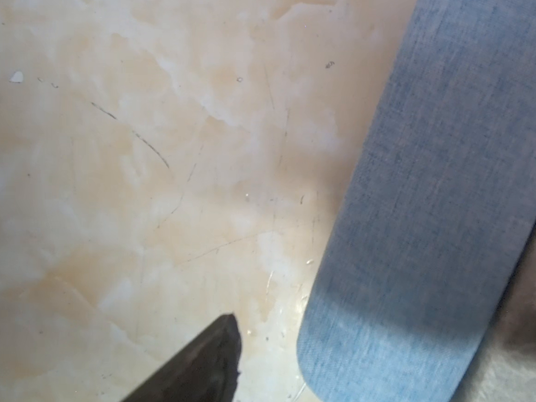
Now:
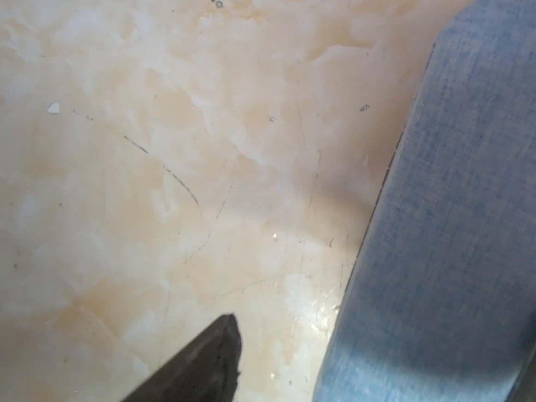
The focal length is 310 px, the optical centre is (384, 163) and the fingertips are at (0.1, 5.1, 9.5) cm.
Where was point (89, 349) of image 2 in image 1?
[65, 319]
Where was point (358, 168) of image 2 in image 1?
[326, 124]
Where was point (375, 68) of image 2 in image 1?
[338, 24]
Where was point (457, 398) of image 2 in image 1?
[424, 341]
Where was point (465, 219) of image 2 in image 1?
[430, 163]
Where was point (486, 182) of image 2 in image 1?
[450, 128]
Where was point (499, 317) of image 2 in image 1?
[463, 260]
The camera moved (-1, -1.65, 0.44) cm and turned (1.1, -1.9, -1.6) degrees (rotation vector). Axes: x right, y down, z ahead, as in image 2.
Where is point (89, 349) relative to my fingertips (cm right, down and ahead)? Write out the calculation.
In image 1: (65, 319)
Lens distortion: small
Without the rotation = (65, 319) rotated by (-1.1, 1.9, 1.6) degrees = (78, 313)
Disparity in y = 313 − 349 = -36 px
Pixels from centre = 313 − 163 = 150 px
Depth = (focal length × move down − pixels from centre × move ahead) / disparity = (310 × (-1.65) − 150 × 0.44) / (-36) = (-511.5 − 66) / (-36) = -577.5 / (-36) = 16.0 cm
Right of the camera ≈ -15.3 cm
Down from the camera ≈ 8.9 cm
From the fingertips = (right, down, depth) − fingertips = (-15.3, 8.9, 16.0) − (0.1, 5.1, 9.5) = (-15.4, 3.8, 6.5) cm
If I closed now, would that point be between the fingertips? no
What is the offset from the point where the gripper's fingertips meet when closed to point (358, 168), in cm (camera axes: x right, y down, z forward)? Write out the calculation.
In image 1: (326, 124)
Lens distortion: small
Without the rotation = (326, 124) rotated by (-1.1, 1.9, 1.6) degrees = (338, 129)
Disparity in y = 129 − 168 = -39 px
Pixels from centre = 129 − 163 = -34 px
Depth = (focal length × move down − pixels from centre × move ahead) / disparity = (310 × (-1.65) − (-34) × 0.44) / (-39) = (-511.5 − (-14.96)) / (-39) = -496.54 / (-39) = 12.7 cm
Right of the camera = (x − centre x) × depth / focal length = (358 − 384) × 12.7 / 310 = -1.1 cm
Down from the camera = (y − centre y) × depth / focal length = (168 − 163) × 12.7 / 310 = 0.2 cm
From the fingertips = (right, down, depth) − fingertips = (-1.1, 0.2, 12.7) − (0.1, 5.1, 9.5) = (-1.2, -4.9, 3.2) cm
If I closed now, would that point be between the fingertips? no
